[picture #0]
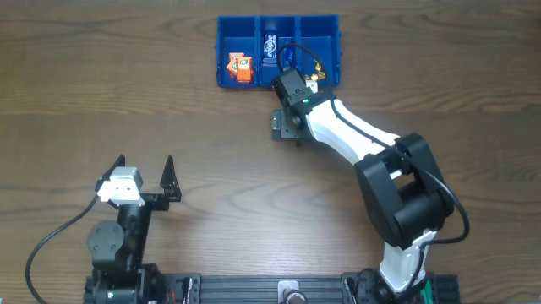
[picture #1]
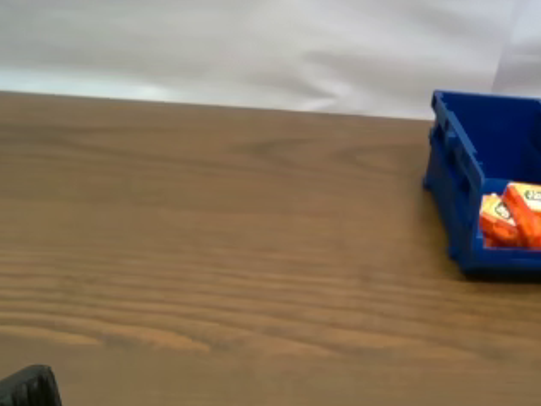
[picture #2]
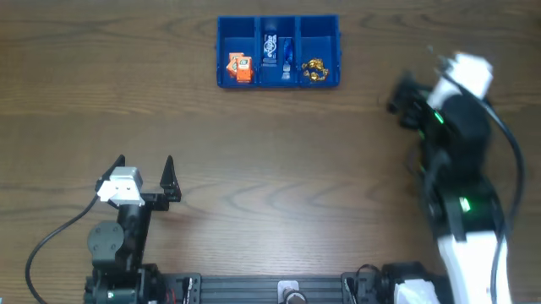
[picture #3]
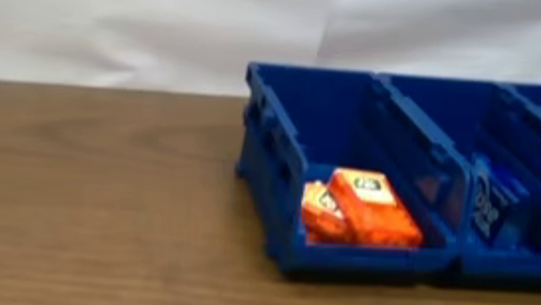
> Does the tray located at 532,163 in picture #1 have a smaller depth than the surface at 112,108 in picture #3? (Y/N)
Y.
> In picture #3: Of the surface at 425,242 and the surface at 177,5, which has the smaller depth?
The surface at 425,242.
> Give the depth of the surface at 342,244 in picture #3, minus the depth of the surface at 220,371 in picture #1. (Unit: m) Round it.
0.09 meters.
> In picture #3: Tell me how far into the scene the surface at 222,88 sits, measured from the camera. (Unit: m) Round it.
About 0.61 meters.
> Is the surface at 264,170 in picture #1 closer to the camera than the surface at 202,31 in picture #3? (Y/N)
Y.
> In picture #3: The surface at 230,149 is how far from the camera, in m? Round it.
About 0.54 meters.
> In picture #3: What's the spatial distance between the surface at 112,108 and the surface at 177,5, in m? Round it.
About 0.11 meters.
